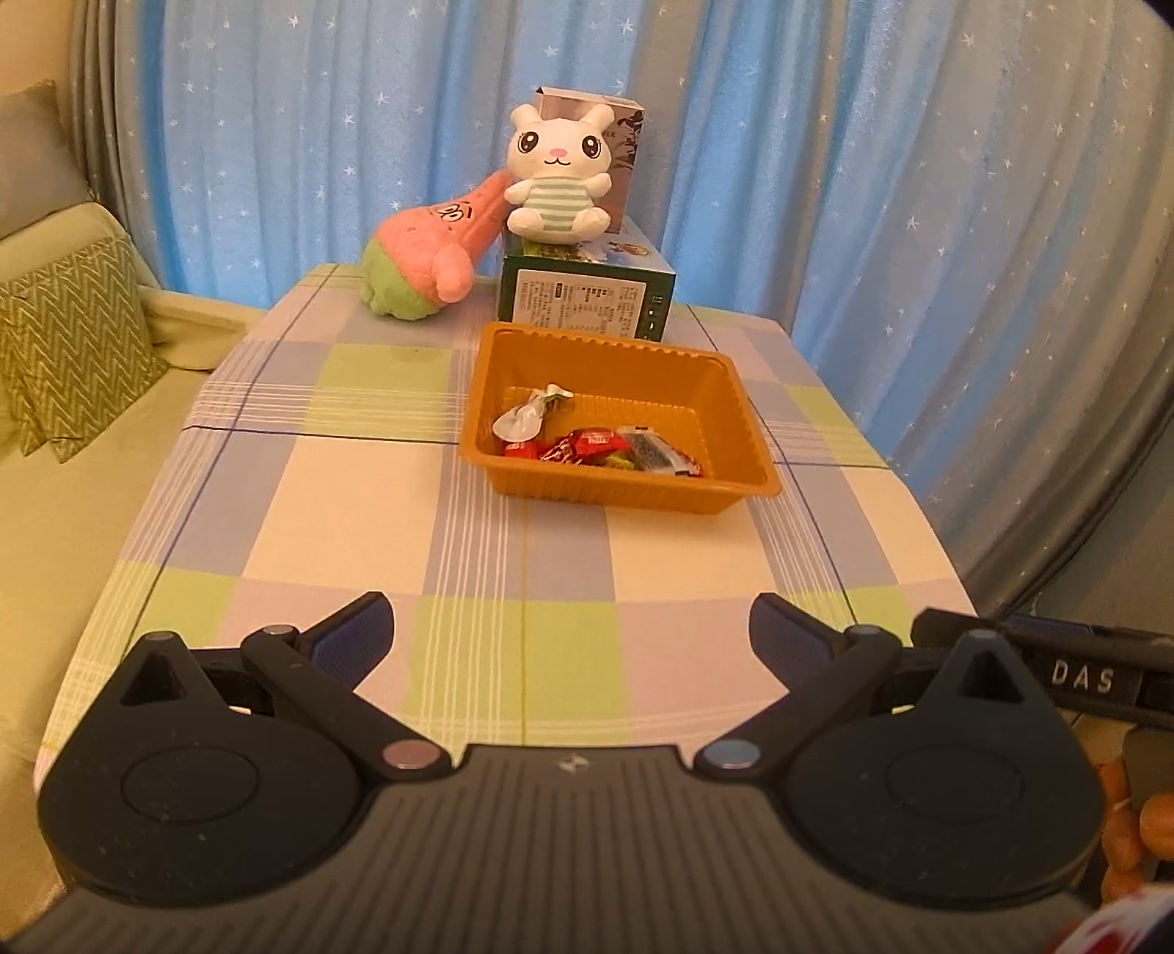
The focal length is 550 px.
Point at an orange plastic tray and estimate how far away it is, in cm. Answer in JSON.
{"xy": [682, 392], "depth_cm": 60.4}
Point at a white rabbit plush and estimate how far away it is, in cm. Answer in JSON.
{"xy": [560, 160], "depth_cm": 55.5}
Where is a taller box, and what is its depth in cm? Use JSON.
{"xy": [556, 104], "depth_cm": 57.8}
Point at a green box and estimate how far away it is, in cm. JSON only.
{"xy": [613, 282], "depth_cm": 61.4}
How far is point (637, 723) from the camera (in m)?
0.34
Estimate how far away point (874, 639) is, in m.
0.09
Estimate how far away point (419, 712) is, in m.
0.32
